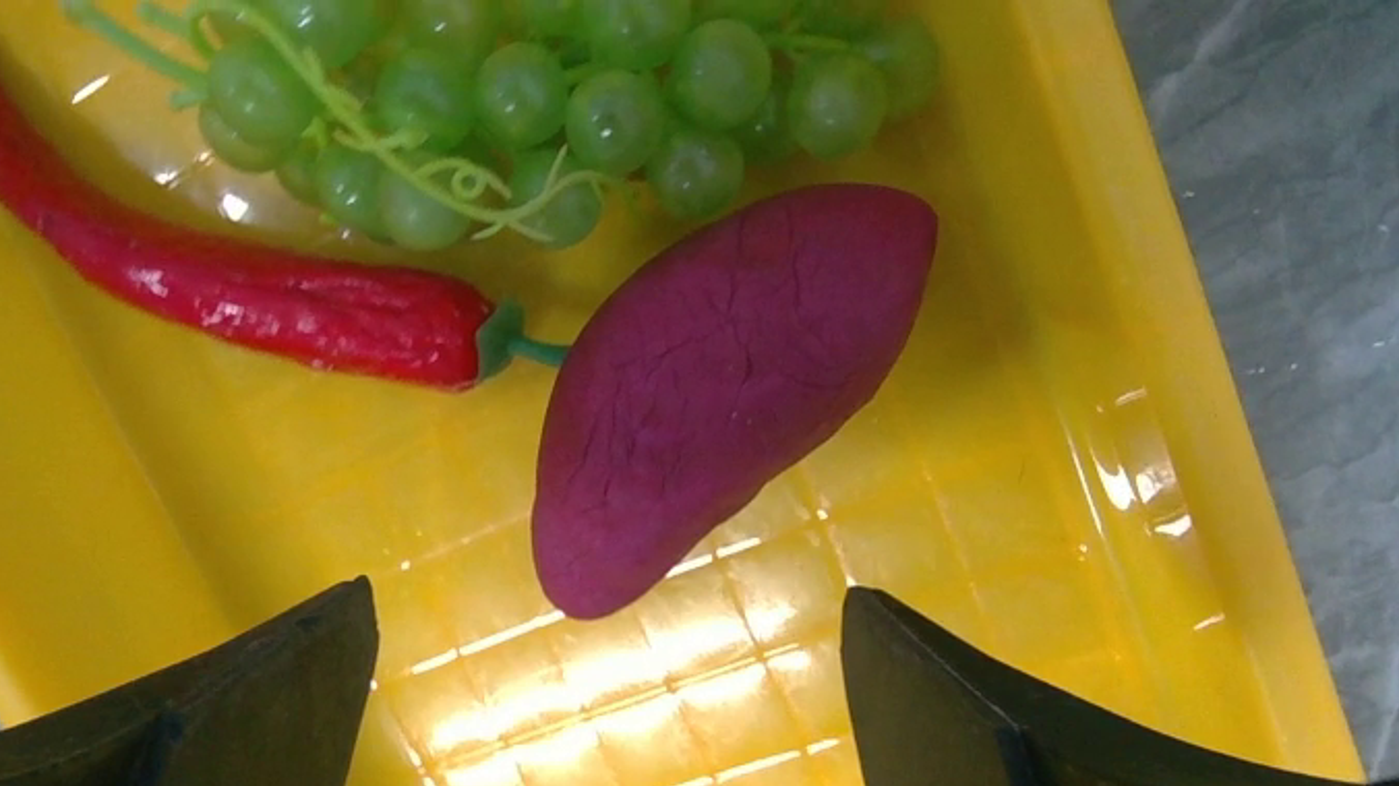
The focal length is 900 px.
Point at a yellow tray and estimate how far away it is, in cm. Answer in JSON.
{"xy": [127, 480], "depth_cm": 23.4}
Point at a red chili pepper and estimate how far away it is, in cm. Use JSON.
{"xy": [394, 321], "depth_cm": 18.7}
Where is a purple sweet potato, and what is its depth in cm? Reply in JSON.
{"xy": [735, 352], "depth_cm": 15.7}
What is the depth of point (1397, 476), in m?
0.190
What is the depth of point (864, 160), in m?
0.188
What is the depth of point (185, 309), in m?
0.193
